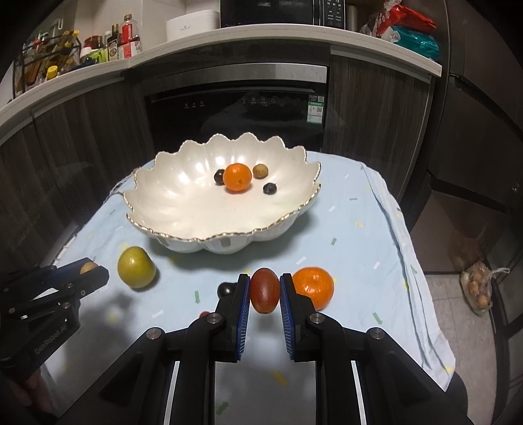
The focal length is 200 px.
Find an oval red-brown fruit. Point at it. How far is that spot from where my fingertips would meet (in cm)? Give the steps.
Where the fingertips would meet: pixel (266, 279), depth: about 12.9 cm
Oval red-brown fruit: pixel (264, 291), depth: about 10.8 cm
Forward = object depth - fingertip depth = 10.8 - 12.9 = -2.1 cm
Right of the fingertips: about -0.1 cm
Down from the fingertips: about 0.1 cm
Straight-line distance = sqrt(forward^2 + right^2 + down^2) = sqrt((-2.1)^2 + (-0.1)^2 + 0.1^2) = 2.1 cm
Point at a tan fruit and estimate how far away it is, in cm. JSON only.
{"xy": [260, 170], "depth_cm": 34.3}
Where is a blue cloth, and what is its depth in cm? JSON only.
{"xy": [353, 209], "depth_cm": 29.7}
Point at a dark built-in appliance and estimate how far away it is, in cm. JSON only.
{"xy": [235, 110], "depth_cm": 51.8}
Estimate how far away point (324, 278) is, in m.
0.176
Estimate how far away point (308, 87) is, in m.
0.439
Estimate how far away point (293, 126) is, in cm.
52.6
